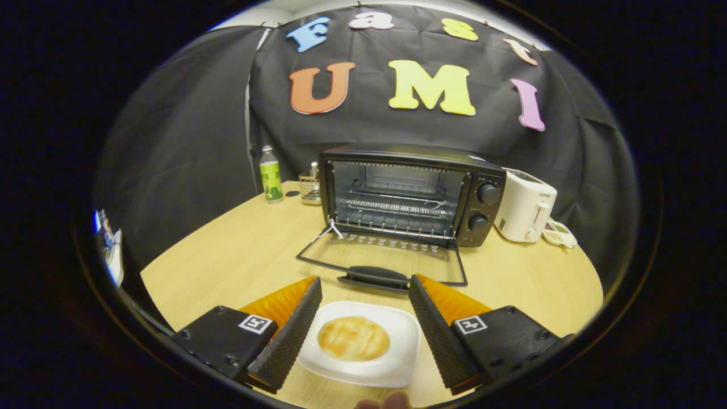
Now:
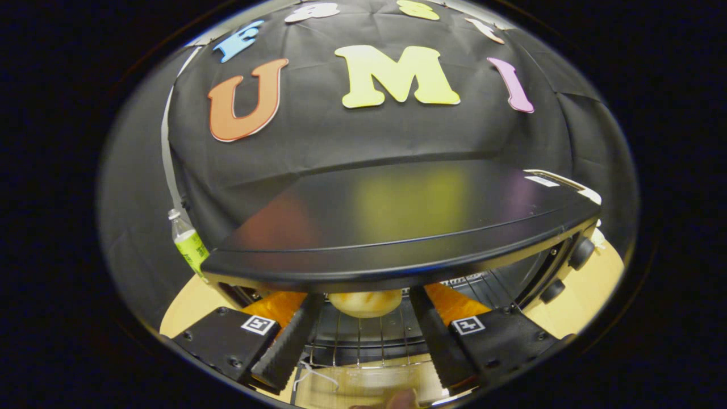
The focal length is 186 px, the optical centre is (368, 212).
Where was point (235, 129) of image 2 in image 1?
[311, 106]
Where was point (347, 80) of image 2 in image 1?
[395, 88]
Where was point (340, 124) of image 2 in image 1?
[385, 117]
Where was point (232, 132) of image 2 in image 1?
[308, 108]
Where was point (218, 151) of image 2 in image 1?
[294, 119]
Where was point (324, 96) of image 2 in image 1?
[376, 96]
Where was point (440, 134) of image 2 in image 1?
[452, 134]
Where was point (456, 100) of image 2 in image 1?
[472, 112]
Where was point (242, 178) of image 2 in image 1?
[310, 140]
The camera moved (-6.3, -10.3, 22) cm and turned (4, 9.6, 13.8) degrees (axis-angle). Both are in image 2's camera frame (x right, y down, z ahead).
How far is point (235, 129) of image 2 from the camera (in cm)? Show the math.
Same point in image 1: (311, 106)
Lens distortion: too large to triangulate
Estimated depth ~ 38.6 cm
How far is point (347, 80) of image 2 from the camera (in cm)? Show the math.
Same point in image 1: (395, 88)
Lens distortion: too large to triangulate
Estimated depth ~ 37.8 cm
